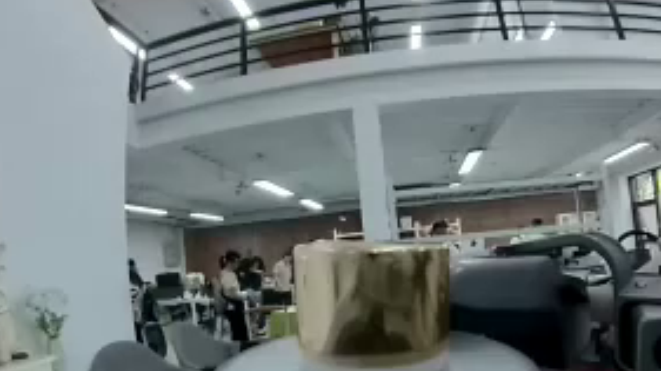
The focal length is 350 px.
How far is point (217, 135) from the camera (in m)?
3.31
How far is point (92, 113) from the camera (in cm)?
114.4
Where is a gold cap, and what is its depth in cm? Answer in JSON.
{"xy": [370, 306], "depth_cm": 7.7}
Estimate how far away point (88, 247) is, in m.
1.10
